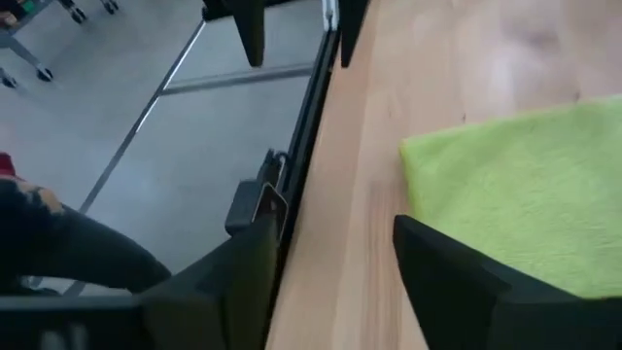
Judging from the image, how far is the surface at (335, 238) from the green towel at (525, 185)? Round it.
Answer:
about 6 in
Judging from the image, how far is the surface at (530, 209) from the surface at (388, 104)? Round it.
Answer:
about 7 in
Judging from the image, how far is the surface at (127, 111) from the surface at (176, 104)? Round it.
Answer:
about 16 in
Judging from the image, how far is the surface at (121, 21) from the surface at (575, 127)? Round it.
Answer:
about 158 in
how far away is the green towel at (525, 185) from the camera in this shot
Round it.
Answer:
about 10 in
Depth-wise, which is further back, the surface at (335, 238) or the surface at (127, 111)?
Answer:
the surface at (127, 111)
How much larger is the depth of the surface at (388, 104) than that of the surface at (575, 127)? Round it.
Answer:
about 3 in
What's the depth of the surface at (121, 21) in this frame? Round it.
Answer:
about 128 in
